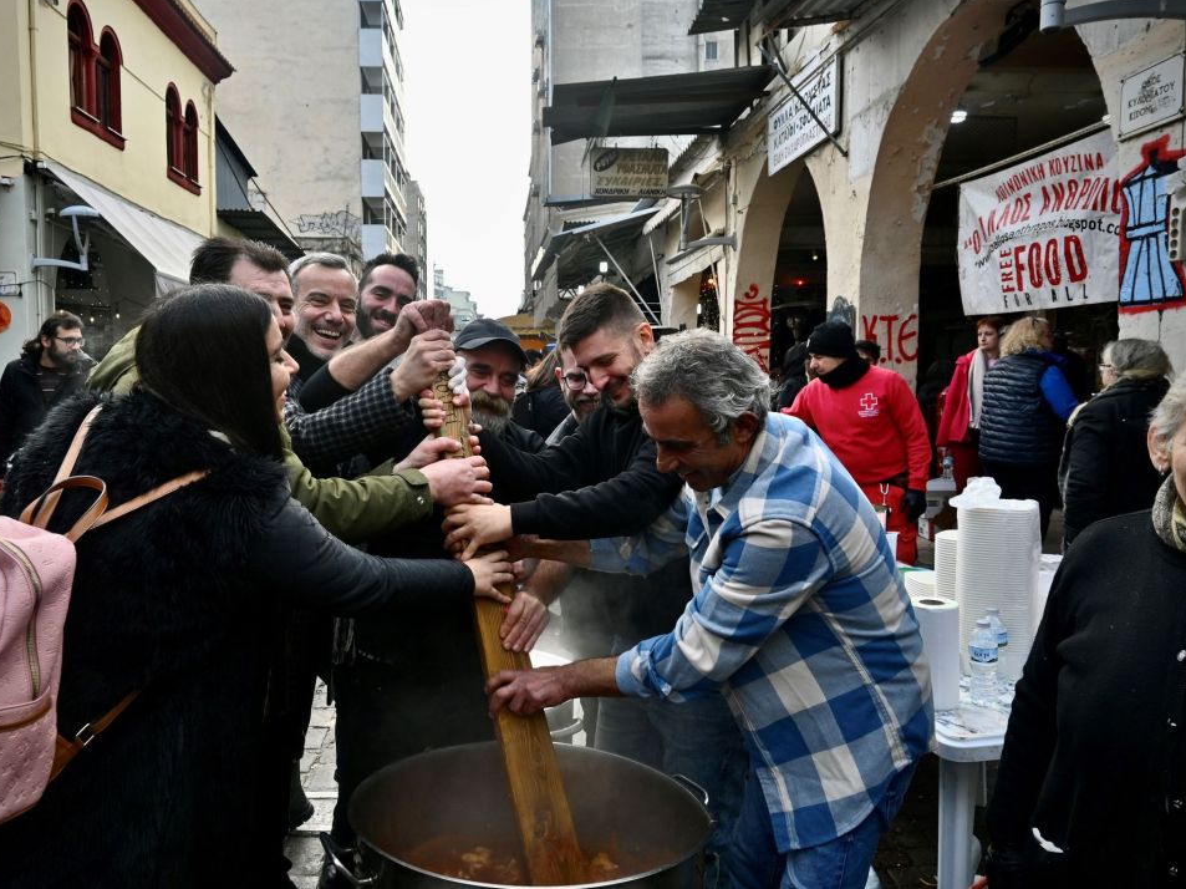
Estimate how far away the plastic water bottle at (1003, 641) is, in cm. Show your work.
Edge pixels: (995, 607), (1011, 682)
Real span ≈ 24.1 cm
Span in the image = √((1011 − 995)² + (682 − 607)²) = 77 px
Focal length ≈ 860 px
Distance from the camera = focal length × real span ÷ span in the image = 860 × 24.1 ÷ 77 = 269.2 cm
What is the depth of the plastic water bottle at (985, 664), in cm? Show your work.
Edge pixels: (983, 616), (984, 703)
Real span ≈ 25.9 cm
Span in the image = √((984 − 983)² + (703 − 616)²) = 87 px
Distance from the camera = focal length × real span ÷ span in the image = 860 × 25.9 ÷ 87 = 256.0 cm
